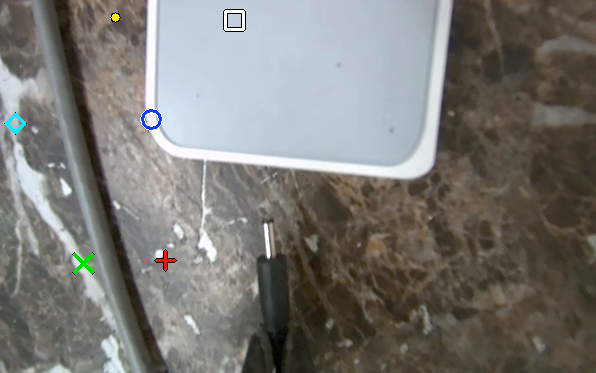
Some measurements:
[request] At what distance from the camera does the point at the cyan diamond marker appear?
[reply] It's roughly 4.2 in from the lens.
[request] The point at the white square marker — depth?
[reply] About 3.0 in from the camera.
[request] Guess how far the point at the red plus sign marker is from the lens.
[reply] 4.3 in or so.
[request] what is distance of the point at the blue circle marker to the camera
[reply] About 3.2 in from the camera.
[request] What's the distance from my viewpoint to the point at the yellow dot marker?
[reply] 3.9 in, roughly.
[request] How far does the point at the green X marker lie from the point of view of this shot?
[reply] Approximately 4.4 in.
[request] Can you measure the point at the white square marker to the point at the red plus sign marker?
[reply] Roughly 2.9 in in a straight line.
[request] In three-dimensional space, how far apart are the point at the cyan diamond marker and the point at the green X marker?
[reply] Straight line: 2.0 in.
